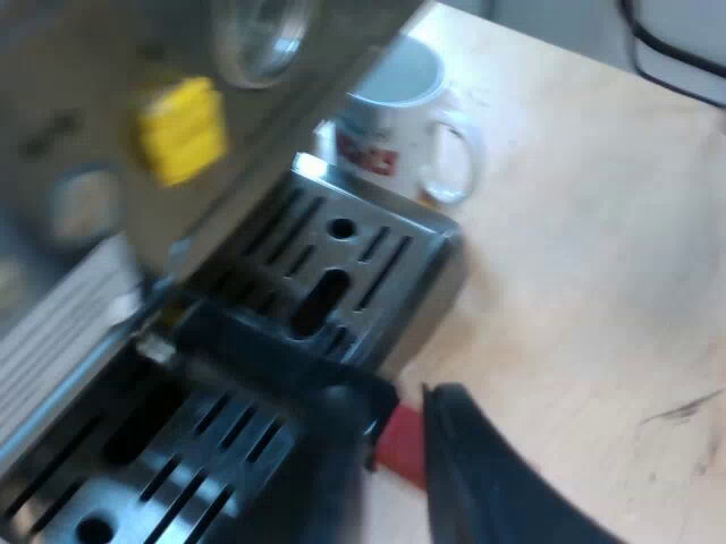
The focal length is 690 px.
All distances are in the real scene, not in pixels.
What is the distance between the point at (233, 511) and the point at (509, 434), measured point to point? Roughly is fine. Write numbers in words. Seventeen centimetres
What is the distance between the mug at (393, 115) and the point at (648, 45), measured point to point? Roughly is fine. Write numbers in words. Forty-one centimetres
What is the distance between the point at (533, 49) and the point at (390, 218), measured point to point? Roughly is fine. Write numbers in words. Thirty-one centimetres
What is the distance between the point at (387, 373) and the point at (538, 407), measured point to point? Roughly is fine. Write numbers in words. Ten centimetres
